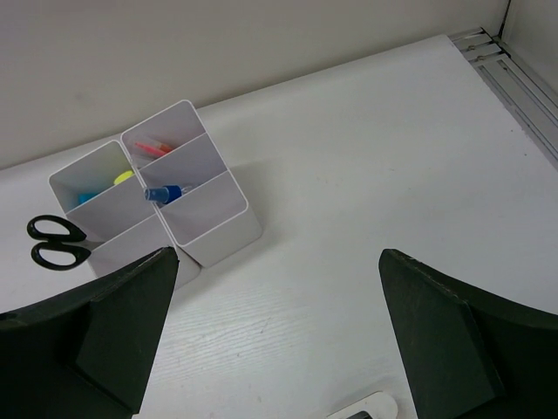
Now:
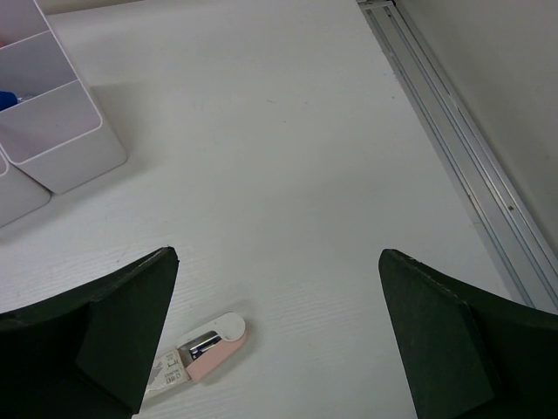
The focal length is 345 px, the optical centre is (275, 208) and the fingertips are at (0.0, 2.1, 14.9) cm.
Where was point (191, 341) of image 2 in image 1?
out of view
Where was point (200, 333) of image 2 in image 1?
[351, 413]
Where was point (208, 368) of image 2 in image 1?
out of view
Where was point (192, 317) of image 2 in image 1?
[338, 392]
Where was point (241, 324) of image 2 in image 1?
[394, 406]
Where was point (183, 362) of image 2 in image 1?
out of view
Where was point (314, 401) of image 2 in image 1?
out of view
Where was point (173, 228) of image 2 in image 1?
[307, 299]
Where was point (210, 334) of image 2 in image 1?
[361, 414]
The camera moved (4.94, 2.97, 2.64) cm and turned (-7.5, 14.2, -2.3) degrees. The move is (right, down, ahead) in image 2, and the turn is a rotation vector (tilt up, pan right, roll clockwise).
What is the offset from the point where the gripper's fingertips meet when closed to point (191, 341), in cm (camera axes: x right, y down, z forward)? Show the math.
In image 1: out of view, so can't triangulate
Depth by eye ≈ 30.8 cm
Right of the camera ≈ -7.6 cm
Down from the camera ≈ 12.0 cm
Offset = (right, down, depth) − fingertips = (-7.6, 12.0, 30.8) − (0.0, 2.1, 14.9) = (-7.6, 9.9, 15.9) cm
Is that point where the fingertips would close? no
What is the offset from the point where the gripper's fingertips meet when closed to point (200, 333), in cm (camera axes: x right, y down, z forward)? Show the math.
In image 1: (351, 413)
Lens distortion: small
Corrected for the turn = (351, 413) rotated by (7.5, -14.2, 2.3) degrees = (255, 354)
Disparity in x = 255 − 200 = 55 px
Pixels from centre = 255 − 275 = -20 px
Depth = (focal length × move right − pixels from centre × move ahead) / disparity = (345 × 4.94 − (-20) × 2.64) / 55 = (1704.3 − (-52.8)) / 55 = 1757.1 / 55 = 31.9 cm
Right of the camera ≈ -7.0 cm
Down from the camera ≈ 11.7 cm
Offset = (right, down, depth) − fingertips = (-7.0, 11.7, 31.9) − (0.0, 2.1, 14.9) = (-7.0, 9.6, 17.0) cm
Is that point where the fingertips would close? no
